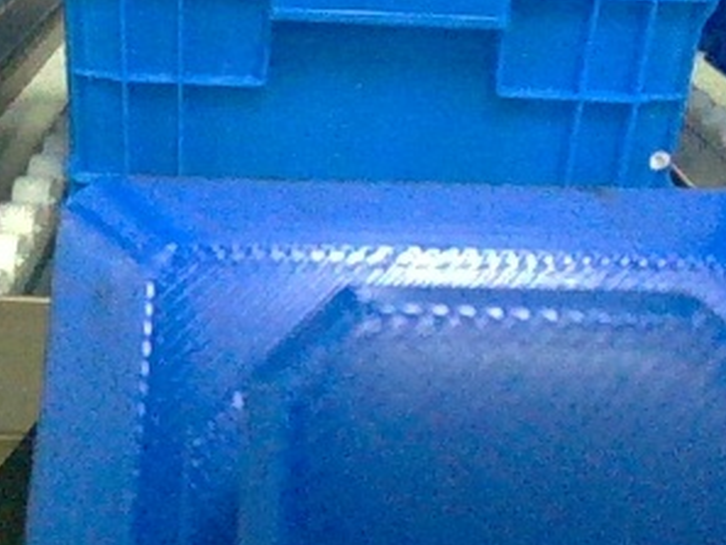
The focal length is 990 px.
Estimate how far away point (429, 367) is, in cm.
6.8
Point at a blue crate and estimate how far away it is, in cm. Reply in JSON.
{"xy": [287, 8], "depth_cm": 43.1}
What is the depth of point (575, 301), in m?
0.072
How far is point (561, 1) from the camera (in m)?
0.443
